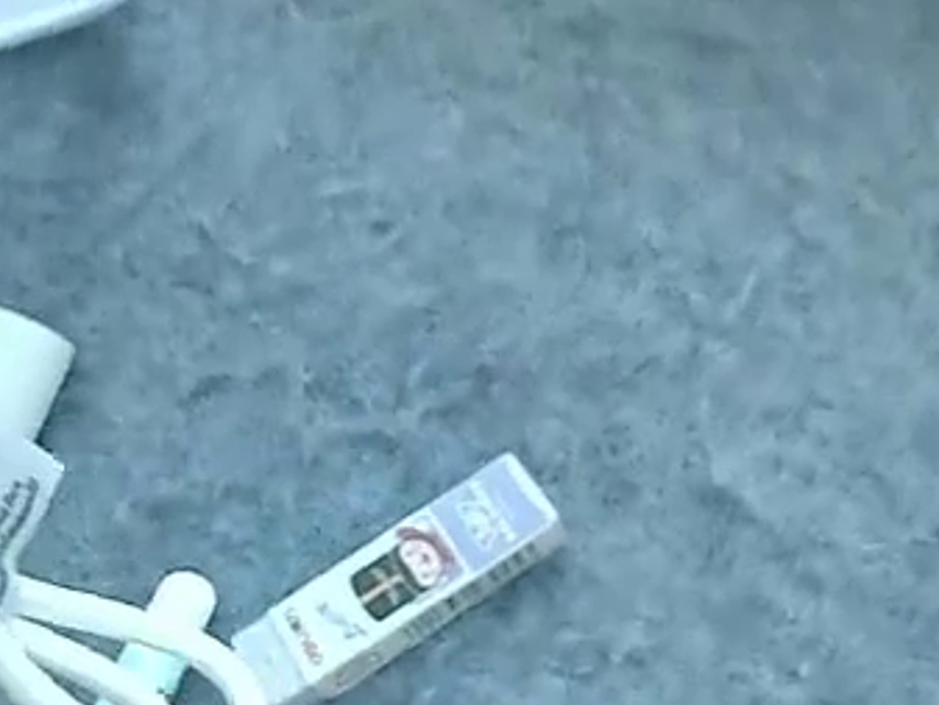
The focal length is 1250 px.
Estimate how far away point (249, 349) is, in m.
0.251
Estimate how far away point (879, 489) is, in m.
0.223
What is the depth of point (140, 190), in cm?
26.4
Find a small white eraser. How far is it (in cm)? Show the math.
Location: (441, 558)
Edges: (263, 679), (541, 493)
Apparent size = √((541 - 263)² + (679 - 493)²) = 334 px
True size ≈ 5.9 cm
Depth = focal length · true size / apparent size = 1250 · 5.9 / 334 = 22.1 cm
